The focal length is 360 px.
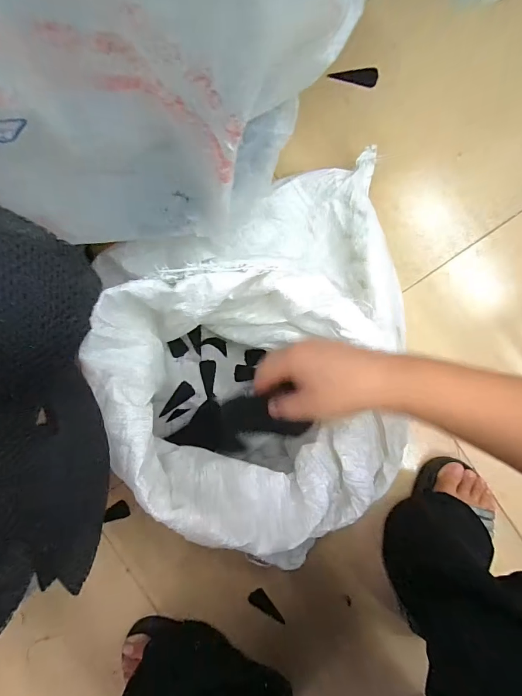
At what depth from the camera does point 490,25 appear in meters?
0.51

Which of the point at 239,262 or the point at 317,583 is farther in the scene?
the point at 317,583

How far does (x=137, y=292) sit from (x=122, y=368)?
0.07 m

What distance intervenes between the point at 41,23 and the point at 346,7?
202 millimetres

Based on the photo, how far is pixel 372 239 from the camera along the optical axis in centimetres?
48.3

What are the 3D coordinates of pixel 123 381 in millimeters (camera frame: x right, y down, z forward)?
(-125, 30, 329)

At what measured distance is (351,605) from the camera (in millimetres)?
523

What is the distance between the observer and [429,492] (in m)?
0.51

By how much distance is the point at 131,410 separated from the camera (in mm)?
320

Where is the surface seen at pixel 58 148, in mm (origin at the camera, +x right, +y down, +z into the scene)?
(-124, -123, 224)

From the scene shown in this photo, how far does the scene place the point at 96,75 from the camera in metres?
0.20

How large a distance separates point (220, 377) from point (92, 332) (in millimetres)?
229

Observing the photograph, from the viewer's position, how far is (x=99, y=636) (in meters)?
0.54

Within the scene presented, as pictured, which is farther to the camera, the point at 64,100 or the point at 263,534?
the point at 263,534

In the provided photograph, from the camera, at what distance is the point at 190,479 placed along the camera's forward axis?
1.264ft

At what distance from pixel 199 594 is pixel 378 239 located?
1.849 ft

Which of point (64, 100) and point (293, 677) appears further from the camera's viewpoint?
point (293, 677)

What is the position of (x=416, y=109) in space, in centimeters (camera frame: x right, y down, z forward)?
(22.9, -35.3, 54.6)

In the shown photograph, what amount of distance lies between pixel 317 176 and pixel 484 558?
1.759 ft

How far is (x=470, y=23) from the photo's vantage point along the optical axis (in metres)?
0.51

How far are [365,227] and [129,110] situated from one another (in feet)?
1.09

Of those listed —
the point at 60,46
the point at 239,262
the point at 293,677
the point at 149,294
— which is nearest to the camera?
the point at 60,46

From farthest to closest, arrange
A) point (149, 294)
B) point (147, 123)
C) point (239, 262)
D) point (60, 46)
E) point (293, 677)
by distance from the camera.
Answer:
point (293, 677), point (239, 262), point (149, 294), point (147, 123), point (60, 46)
